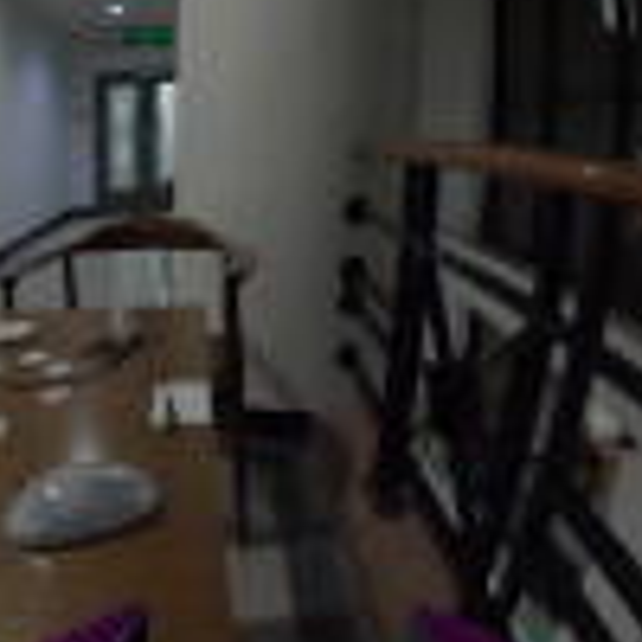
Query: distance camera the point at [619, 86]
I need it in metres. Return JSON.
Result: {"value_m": 4.16}
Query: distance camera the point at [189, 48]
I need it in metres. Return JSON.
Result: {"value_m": 1.79}
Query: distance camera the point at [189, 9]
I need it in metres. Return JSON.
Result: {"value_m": 1.74}
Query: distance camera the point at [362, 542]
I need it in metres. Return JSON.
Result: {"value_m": 1.32}
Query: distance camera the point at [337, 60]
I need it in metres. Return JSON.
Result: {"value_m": 1.64}
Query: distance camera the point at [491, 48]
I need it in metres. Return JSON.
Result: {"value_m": 6.01}
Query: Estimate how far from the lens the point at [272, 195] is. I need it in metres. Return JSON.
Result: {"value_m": 1.76}
